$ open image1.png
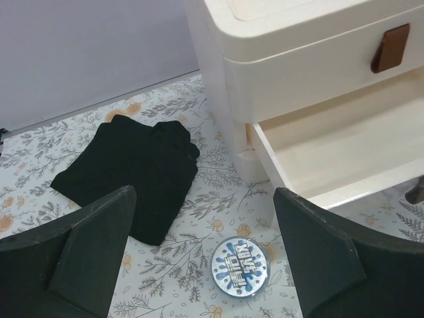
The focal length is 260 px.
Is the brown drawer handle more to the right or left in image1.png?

Right.

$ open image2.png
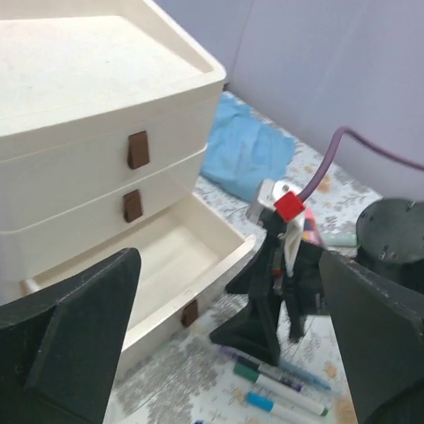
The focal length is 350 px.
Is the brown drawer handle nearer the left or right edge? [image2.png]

Left.

